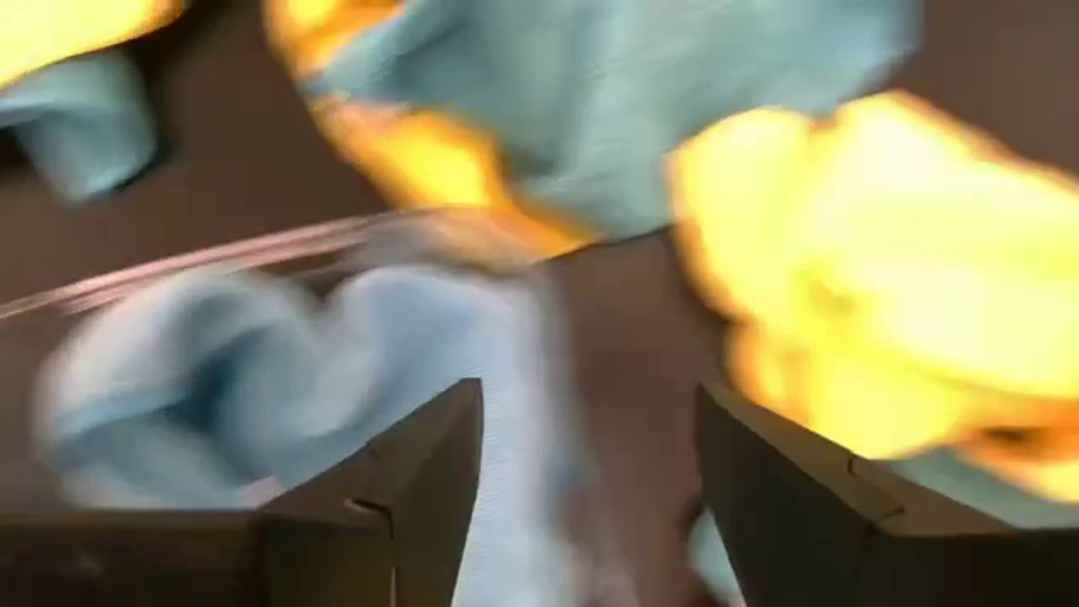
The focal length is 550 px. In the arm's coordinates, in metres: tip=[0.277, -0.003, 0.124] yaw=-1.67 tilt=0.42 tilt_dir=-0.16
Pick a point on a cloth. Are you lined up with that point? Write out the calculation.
Cloth: pixel (223, 386)
Where the gripper would land: (558, 367)
Gap right in the image ≈ -0.117 m
Gap up in the image ≈ -0.006 m
Image right, in the arm's axes = (cos(yaw), sin(yaw)) = (cos(-1.67), sin(-1.67)) = (-0.099, -0.995)
Image up, in the arm's axes = (-sin(yaw), cos(yaw)) = (0.995, -0.099)
Move = gap right · image right + gap up · image up = -0.117 · (-0.099, -0.995) + (-0.006) · (0.995, -0.099) = (0.006, 0.117) m
Goal = tip + move = (0.277, -0.003) + (0.006, 0.117) = (0.283, 0.114) m
Distance to move = √(0.006² + 0.117²) = 0.117 m
Lined up (within 0.02 m)? 0.117 ≥ 0.02, so no
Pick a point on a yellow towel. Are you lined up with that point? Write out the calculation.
Yellow towel: pixel (54, 31)
Where the gripper would land: (558, 367)
Gap right in the image ≈ -0.194 m
Gap up in the image ≈ 0.127 m
Image right, in the arm's axes = (cos(yaw), sin(yaw)) = (cos(-1.67), sin(-1.67)) = (-0.099, -0.995)
Image up, in the arm's axes = (-sin(yaw), cos(yaw)) = (0.995, -0.099)
Move = gap right · image right + gap up · image up = -0.194 · (-0.099, -0.995) + 0.127 · (0.995, -0.099) = (0.146, 0.180) m
Goal = tip + move = (0.277, -0.003) + (0.146, 0.180) = (0.423, 0.177) m
Distance to move = √(0.146² + 0.180²) = 0.232 m
Lined up (within 0.02 m)? 0.232 ≥ 0.02, so no
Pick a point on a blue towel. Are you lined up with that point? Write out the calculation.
Blue towel: pixel (73, 108)
Where the gripper would land: (558, 367)
Gap right in the image ≈ -0.192 m
Gap up in the image ≈ 0.100 m
Image right, in the arm's axes = (cos(yaw), sin(yaw)) = (cos(-1.67), sin(-1.67)) = (-0.099, -0.995)
Image up, in the arm's axes = (-sin(yaw), cos(yaw)) = (0.995, -0.099)
Move = gap right · image right + gap up · image up = -0.192 · (-0.099, -0.995) + 0.100 · (0.995, -0.099) = (0.119, 0.181) m
Goal = tip + move = (0.277, -0.003) + (0.119, 0.181) = (0.396, 0.178) m
Distance to move = √(0.119² + 0.181²) = 0.217 m
Lined up (within 0.02 m)? 0.217 ≥ 0.02, so no
